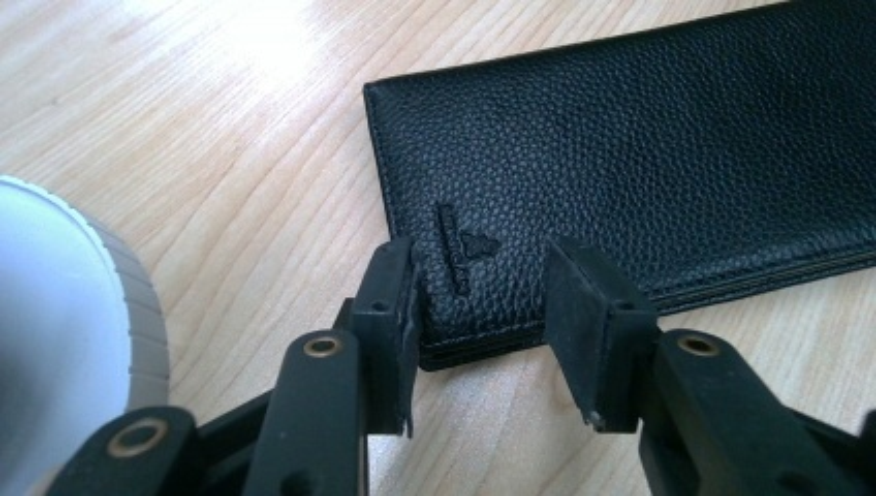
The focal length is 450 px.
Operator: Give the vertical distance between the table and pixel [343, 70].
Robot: It's 0 mm up.
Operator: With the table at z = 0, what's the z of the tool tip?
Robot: The tips are 18 mm up.
